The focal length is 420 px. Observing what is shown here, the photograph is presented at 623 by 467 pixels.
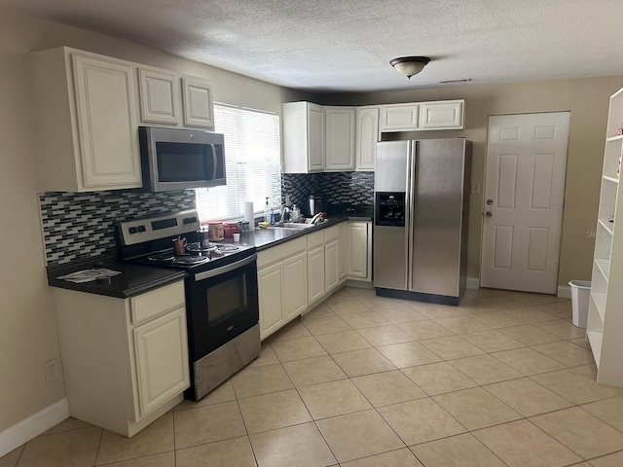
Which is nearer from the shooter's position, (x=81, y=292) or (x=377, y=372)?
(x=81, y=292)

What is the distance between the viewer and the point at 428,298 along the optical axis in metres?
4.53

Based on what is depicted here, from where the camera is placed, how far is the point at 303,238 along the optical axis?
154 inches

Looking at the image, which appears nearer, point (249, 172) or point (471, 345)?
point (471, 345)

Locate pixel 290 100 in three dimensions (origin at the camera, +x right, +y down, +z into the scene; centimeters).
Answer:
(-23, -149, 472)

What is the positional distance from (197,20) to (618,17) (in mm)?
2353

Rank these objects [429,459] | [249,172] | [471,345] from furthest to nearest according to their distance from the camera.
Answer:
[249,172] → [471,345] → [429,459]

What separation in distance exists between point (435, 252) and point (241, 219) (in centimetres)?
199

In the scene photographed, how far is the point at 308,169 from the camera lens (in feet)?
15.1

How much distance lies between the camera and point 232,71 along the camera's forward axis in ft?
12.1

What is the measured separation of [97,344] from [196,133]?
4.86 ft

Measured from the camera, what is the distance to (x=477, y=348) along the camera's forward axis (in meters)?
3.39

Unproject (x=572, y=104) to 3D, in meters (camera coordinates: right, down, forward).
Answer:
(2.68, -1.32, 4.32)

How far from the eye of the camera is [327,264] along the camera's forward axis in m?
4.44

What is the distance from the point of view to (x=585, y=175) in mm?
4359

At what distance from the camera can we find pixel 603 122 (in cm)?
425

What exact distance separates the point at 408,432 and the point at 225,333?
1302mm

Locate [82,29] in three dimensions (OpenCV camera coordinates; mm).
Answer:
(-1352, -1203, 2486)

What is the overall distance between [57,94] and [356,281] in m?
3.67

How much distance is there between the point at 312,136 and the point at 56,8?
283 cm

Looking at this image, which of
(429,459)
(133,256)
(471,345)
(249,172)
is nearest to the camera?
(429,459)

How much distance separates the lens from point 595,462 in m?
2.10
